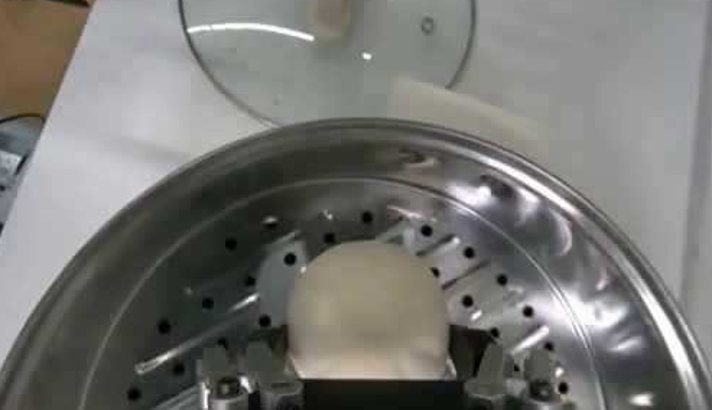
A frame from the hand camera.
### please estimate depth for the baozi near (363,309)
Maybe 8.5 inches.

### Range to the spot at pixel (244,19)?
The depth is 17.5 inches.

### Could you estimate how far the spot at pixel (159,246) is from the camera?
Approximately 8.9 inches.

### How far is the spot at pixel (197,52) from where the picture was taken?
Approximately 17.1 inches.

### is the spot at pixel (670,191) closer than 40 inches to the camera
Yes

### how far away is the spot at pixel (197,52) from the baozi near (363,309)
Straight line: 12.7 inches.

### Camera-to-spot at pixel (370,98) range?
The camera is 17.5 inches from the spot at pixel (370,98).

